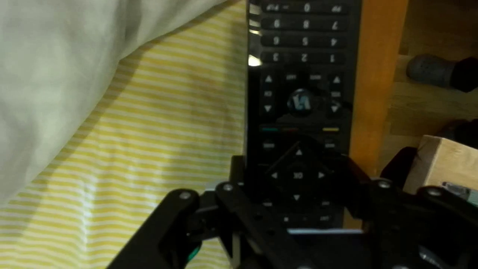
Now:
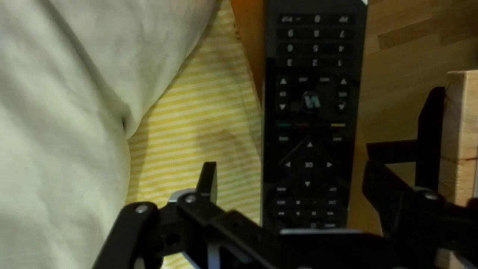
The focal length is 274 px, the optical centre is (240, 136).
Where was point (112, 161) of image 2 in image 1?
[99, 60]
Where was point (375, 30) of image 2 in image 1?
hidden
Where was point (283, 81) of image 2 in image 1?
moved
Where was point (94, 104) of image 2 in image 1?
out of view
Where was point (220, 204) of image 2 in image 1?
[182, 177]
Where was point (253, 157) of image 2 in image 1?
[236, 140]
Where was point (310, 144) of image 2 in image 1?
moved
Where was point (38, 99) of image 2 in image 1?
out of view
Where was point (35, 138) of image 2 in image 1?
out of view
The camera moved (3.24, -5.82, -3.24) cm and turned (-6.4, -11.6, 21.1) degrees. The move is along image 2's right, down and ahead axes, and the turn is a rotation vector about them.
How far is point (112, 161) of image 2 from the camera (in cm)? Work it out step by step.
Same point in image 1: (99, 60)
Lens distortion: small
Without the rotation = (99, 60) rotated by (6.4, 11.6, -21.1) degrees = (138, 78)
Parallax in y = 78 − 161 = -83 px
Pixels from centre = 78 − 136 = -58 px
Depth = (focal length × move down − pixels from centre × move ahead) / parallax = (274 × (-5.82) − (-58) × (-3.24)) / (-83) = (-1594.68 − 187.92) / (-83) = -1782.6 / (-83) = 21.5 cm
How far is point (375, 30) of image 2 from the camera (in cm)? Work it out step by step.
Same point in image 1: hidden, so can't triangulate
Depth by eye ≈ 108.2 cm
